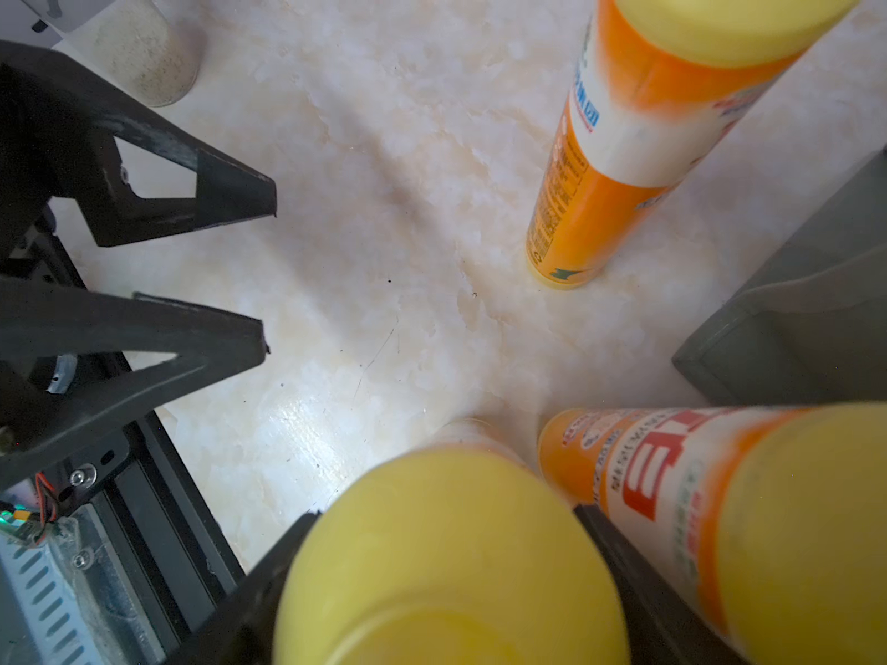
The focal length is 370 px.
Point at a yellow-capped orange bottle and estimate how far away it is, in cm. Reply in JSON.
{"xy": [679, 63], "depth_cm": 8.6}
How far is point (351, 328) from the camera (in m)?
0.271
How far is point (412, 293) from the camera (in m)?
0.272
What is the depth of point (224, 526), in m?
0.253
